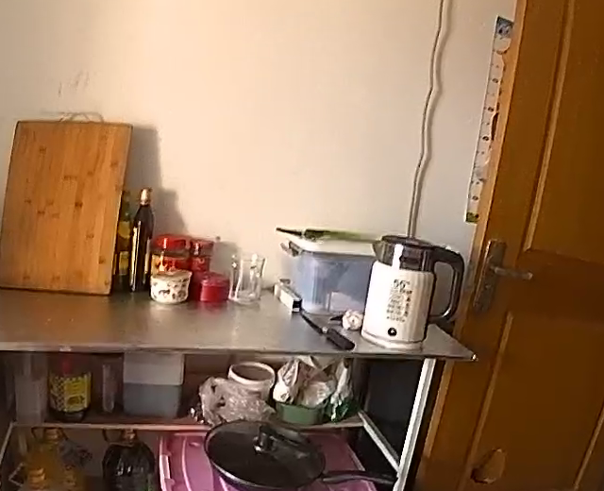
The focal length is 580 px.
### Quick one: how much further out is point x=387, y=375 than point x=285, y=476 (feet)? No need to be exact.
~1 foot

### Less than 2 feet from the camera: is that where point x=483, y=291 is? True or false?
false

### Depth to point x=369, y=76, please. Answer in feet. No need to be exact.
~5 feet

